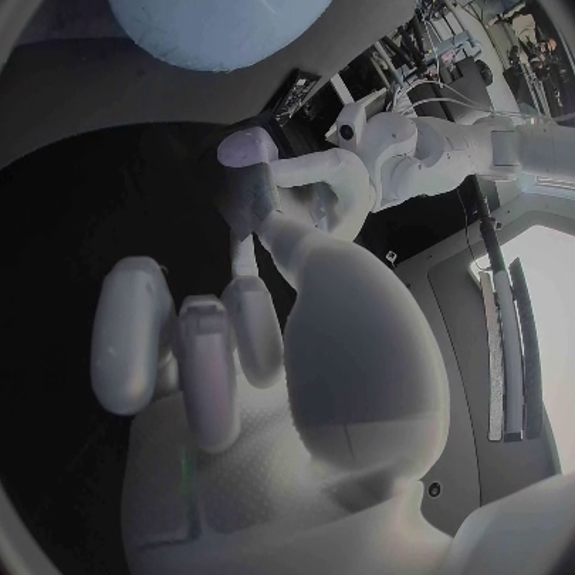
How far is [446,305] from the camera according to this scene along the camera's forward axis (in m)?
1.661

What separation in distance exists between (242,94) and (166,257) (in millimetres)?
430

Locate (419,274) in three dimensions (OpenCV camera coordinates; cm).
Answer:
(191.8, -13.4, 238.5)

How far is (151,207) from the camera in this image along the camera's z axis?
0.504 m

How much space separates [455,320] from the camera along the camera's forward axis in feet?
4.778

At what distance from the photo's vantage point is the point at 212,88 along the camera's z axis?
26.8 centimetres

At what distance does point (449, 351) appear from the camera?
1309 millimetres

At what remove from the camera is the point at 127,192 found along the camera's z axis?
17.21 inches

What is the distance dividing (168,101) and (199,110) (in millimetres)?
85

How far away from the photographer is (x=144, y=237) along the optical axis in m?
0.469

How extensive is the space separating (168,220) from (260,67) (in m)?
0.472

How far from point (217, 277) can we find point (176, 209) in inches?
9.90

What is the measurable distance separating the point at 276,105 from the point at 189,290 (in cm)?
51.4

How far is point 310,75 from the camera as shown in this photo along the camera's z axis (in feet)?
1.282

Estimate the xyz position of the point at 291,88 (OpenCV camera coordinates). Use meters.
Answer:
(0.011, -0.411, 0.389)

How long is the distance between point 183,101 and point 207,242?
0.459 m

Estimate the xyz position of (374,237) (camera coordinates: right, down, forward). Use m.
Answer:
(1.453, -0.659, 2.960)

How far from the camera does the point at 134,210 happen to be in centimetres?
45.2
